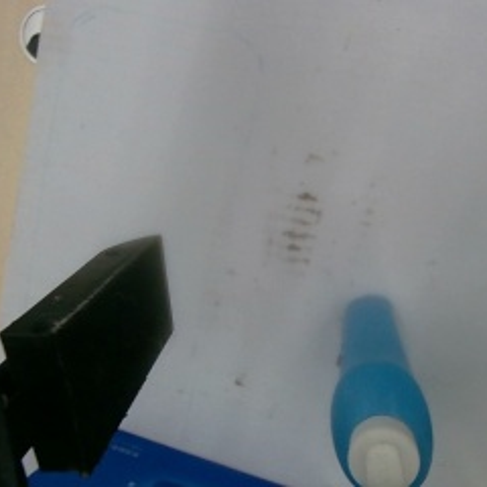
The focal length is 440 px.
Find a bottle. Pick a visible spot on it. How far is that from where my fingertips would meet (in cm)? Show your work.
Where the fingertips would meet: pixel (348, 272), depth ≈ 11.4 cm
Bottle: pixel (382, 392), depth ≈ 21.9 cm
Forward = object depth − fingertip depth = 21.9 − 11.4 = 10.5 cm
Right of the fingertips ≈ 2.6 cm
Down from the fingertips ≈ 6.7 cm
Straight-line distance = √(forward² + right² + down²) = √(10.5² + 2.6² + 6.7²) = 12.7 cm
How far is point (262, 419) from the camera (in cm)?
40.6
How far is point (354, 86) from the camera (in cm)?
36.3
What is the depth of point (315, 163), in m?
0.37
